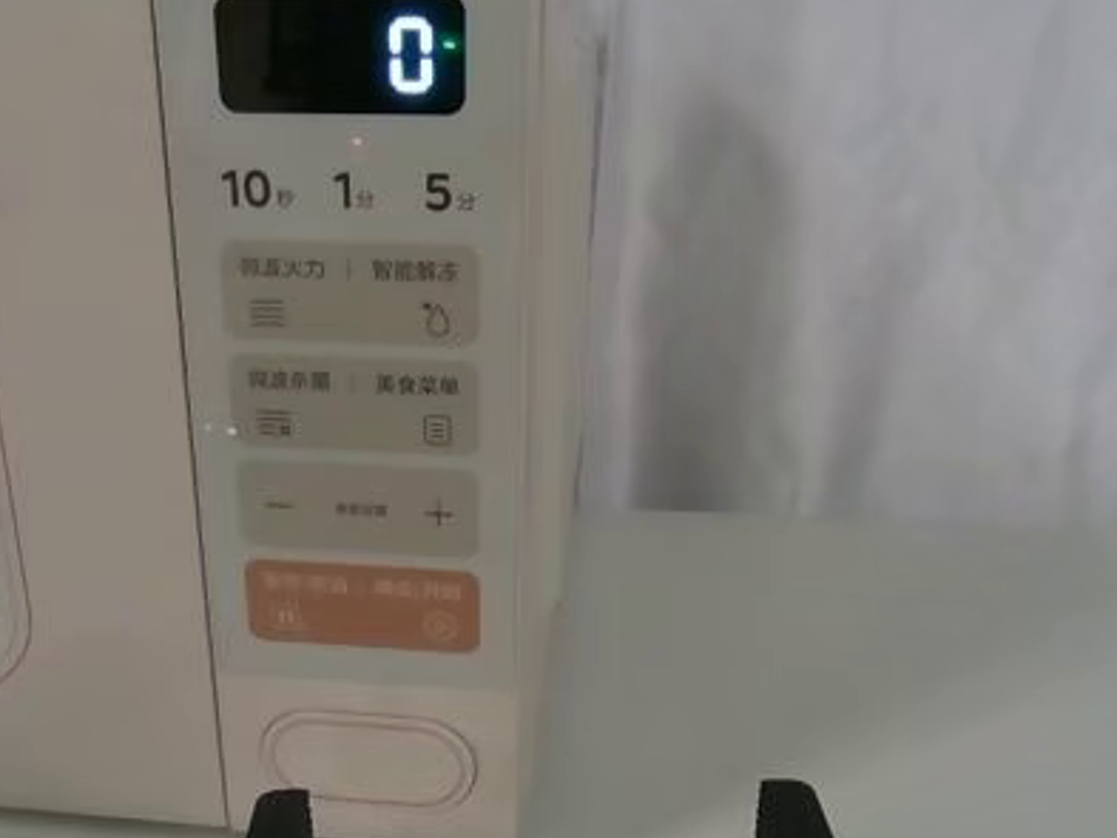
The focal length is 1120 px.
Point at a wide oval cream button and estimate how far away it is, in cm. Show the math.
Location: (365, 759)
Edge pixels: (264, 752), (474, 766)
Span in the image = sqrt((474 - 264)^2 + (766 - 752)^2) = 210 px
Real span: about 5.6 cm
Distance = focal length * real span / span in the image = 1120 * 5.6 / 210 = 29.9 cm
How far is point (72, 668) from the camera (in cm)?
29.8
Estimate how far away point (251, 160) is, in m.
0.24
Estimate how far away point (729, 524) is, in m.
0.53
